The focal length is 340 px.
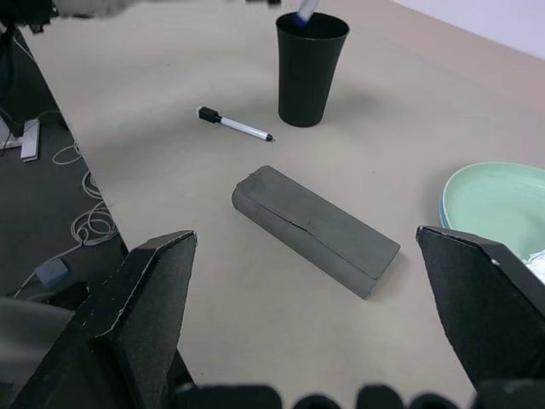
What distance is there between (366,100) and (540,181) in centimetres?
21.3

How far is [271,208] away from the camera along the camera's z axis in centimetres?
29.0

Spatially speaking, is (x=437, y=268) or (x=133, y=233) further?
(x=133, y=233)

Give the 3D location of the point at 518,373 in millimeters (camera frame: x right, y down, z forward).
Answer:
(48, 32, 63)

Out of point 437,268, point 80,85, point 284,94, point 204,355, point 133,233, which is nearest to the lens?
point 437,268

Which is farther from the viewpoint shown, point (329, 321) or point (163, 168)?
point (163, 168)

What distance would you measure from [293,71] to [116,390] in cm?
34.5

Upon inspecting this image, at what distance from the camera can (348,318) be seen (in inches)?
9.45

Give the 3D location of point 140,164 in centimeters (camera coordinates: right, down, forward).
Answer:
(-13.8, -4.2, 35.9)

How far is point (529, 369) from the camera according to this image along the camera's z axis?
61 millimetres

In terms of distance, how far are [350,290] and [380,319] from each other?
0.03 m

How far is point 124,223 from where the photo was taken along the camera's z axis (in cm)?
30.8

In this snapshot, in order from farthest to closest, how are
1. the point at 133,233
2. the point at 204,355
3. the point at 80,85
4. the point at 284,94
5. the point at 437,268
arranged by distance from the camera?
the point at 80,85, the point at 284,94, the point at 133,233, the point at 204,355, the point at 437,268

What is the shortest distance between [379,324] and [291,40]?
0.878 ft

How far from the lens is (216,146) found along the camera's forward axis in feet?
1.24

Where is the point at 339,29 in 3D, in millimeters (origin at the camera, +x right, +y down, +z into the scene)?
(78, -192, 365)

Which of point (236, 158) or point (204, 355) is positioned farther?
point (236, 158)

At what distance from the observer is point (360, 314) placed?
241 millimetres

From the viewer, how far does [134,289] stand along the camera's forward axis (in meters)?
0.07

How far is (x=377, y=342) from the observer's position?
22.8 centimetres

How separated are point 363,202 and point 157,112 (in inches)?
10.93

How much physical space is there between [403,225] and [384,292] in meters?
0.07

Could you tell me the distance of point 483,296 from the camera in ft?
0.24
